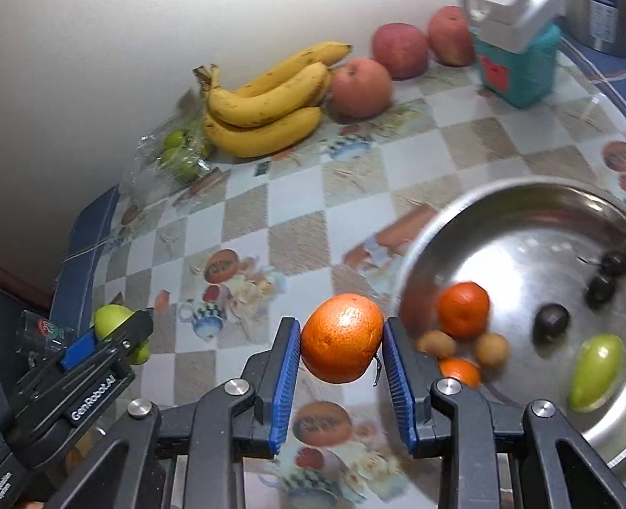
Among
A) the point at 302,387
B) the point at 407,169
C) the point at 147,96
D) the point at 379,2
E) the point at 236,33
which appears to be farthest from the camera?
the point at 147,96

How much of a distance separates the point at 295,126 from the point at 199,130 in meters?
0.15

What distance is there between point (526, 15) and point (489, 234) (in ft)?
0.65

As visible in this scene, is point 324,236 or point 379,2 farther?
point 379,2

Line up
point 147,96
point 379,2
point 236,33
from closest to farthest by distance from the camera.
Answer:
point 379,2
point 236,33
point 147,96

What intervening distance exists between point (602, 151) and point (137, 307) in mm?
587

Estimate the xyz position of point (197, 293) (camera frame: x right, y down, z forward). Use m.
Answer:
(-0.133, 0.045, 0.354)

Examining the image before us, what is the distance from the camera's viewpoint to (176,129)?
1.613 ft

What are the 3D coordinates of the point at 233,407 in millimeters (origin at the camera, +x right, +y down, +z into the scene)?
(-20, 37, 71)

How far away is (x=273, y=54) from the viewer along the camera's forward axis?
16.04 inches

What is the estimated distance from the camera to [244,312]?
12.34 inches

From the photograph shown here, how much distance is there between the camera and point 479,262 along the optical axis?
0.23 meters

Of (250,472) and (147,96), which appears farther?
(147,96)

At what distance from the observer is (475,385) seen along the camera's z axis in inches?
6.91

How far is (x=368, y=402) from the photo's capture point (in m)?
0.23

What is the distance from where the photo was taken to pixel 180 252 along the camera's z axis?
1.306ft

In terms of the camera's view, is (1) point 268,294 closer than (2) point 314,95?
Yes

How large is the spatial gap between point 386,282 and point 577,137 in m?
0.25

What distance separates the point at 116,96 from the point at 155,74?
3.85 inches

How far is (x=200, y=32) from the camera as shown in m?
0.37

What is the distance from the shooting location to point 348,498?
0.648ft

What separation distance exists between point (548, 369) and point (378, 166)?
24.3 centimetres

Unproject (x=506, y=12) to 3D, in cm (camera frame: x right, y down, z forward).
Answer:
(14.8, -19.1, 16.4)
